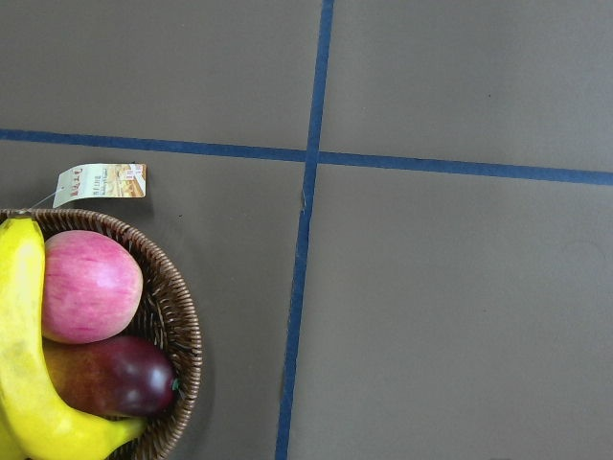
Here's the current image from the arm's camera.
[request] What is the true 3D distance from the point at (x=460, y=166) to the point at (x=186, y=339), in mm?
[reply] 262 millimeters.
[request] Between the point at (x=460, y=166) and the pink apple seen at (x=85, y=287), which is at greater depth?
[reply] The point at (x=460, y=166).
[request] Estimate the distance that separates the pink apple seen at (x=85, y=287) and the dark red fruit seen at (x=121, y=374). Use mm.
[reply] 69 millimeters.
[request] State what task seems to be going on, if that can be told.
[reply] No action is visible, but it may involve picking fruit from the basket or placing it there.
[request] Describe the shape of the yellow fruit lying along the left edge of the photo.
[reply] long and curved
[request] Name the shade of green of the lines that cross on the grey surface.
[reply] They're blue, not green.
